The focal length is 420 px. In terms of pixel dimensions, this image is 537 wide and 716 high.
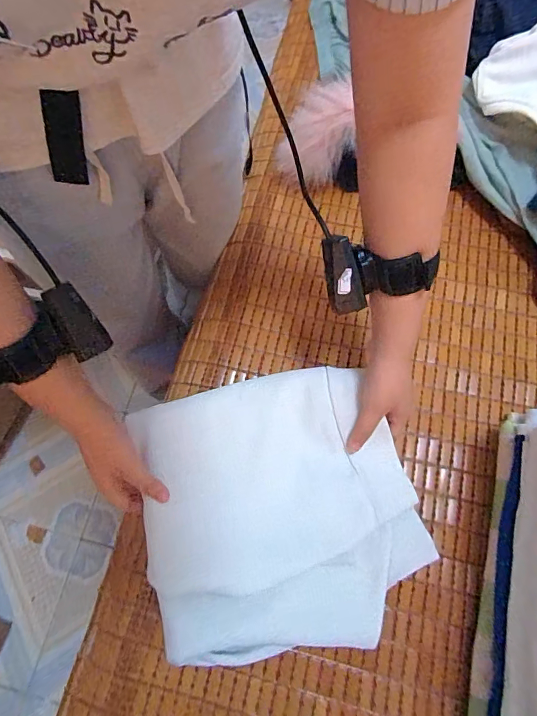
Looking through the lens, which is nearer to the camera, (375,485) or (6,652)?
(375,485)

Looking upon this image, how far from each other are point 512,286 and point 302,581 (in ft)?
1.545

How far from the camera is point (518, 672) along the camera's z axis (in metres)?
0.355

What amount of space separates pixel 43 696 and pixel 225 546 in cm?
78.5

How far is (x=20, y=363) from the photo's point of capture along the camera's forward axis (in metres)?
0.356

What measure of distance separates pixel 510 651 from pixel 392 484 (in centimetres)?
17.0

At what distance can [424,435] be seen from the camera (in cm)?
51.5

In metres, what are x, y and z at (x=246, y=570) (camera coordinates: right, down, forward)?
(-0.022, 0.210, 0.414)

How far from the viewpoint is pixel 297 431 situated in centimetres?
47.4

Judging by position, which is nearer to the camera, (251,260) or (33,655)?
(251,260)

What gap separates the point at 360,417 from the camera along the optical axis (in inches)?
17.90

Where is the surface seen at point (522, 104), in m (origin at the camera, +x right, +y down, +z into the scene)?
(0.332, -0.331, 0.546)

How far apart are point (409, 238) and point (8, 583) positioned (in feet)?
3.630

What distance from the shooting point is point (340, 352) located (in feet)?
1.826

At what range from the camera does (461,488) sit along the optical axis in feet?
1.619

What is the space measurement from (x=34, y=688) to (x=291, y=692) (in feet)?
2.464

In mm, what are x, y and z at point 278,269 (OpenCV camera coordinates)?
(14, -127, 600)

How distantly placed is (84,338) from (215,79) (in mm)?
282

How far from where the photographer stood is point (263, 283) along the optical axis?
0.593m

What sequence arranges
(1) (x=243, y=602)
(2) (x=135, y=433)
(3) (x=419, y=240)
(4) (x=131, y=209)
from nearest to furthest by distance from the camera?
(3) (x=419, y=240), (1) (x=243, y=602), (2) (x=135, y=433), (4) (x=131, y=209)

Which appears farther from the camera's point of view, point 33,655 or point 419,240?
point 33,655

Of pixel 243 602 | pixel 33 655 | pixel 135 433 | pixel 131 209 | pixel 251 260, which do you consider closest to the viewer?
pixel 243 602

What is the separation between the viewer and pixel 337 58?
29.79 inches
